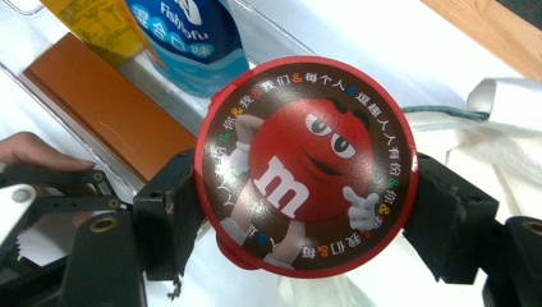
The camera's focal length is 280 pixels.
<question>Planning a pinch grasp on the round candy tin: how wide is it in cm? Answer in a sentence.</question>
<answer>The real-world width of the round candy tin is close to 6.5 centimeters.</answer>
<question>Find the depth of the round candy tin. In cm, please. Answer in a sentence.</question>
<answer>The image puts the round candy tin at a depth of 8.2 centimeters.</answer>
